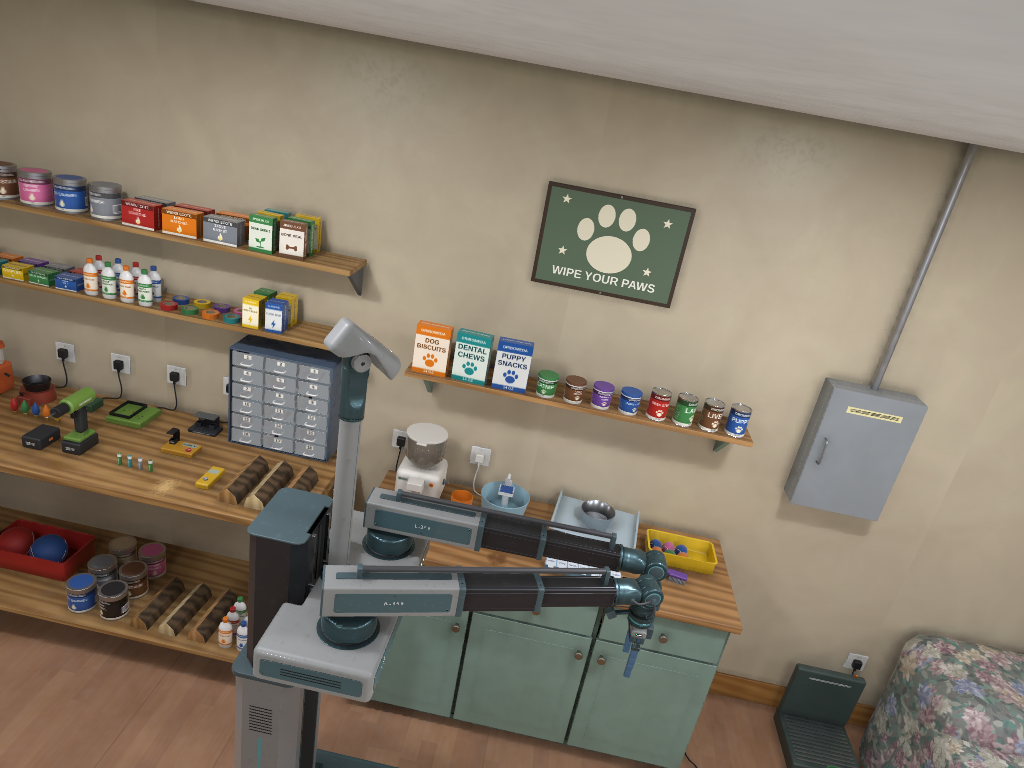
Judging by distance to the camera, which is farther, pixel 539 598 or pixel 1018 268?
pixel 1018 268

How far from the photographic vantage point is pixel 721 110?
7.654 ft

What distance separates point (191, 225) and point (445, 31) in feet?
4.980

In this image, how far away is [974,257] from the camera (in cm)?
241.0

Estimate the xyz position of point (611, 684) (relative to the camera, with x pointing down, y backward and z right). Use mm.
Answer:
(1137, -2631, 377)

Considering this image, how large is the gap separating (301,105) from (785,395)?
2096 millimetres

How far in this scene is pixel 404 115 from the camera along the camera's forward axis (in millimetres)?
2462

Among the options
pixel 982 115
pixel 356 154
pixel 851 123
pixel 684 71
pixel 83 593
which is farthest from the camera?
pixel 83 593

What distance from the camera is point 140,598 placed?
2.931 metres

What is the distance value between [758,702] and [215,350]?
9.539 ft

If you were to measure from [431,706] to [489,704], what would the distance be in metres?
0.241

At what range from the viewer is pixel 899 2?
0.364 metres

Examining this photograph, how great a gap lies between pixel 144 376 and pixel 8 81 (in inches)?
47.35

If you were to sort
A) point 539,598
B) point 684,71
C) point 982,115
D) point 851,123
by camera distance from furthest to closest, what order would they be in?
point 851,123
point 539,598
point 684,71
point 982,115

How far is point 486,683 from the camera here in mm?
2705

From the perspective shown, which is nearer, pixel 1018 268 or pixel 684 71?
pixel 684 71

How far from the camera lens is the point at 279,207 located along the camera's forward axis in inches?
104.04

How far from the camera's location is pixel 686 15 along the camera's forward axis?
1.819 feet

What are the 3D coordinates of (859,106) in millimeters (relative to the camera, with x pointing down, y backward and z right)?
(-542, -1358, 679)

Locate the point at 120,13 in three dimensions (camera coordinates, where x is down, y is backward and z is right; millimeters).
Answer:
(-1305, -2449, -1379)

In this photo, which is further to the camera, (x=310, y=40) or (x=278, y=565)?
(x=310, y=40)

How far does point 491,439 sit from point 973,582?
82.13 inches

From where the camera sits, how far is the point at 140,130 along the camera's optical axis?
8.518ft
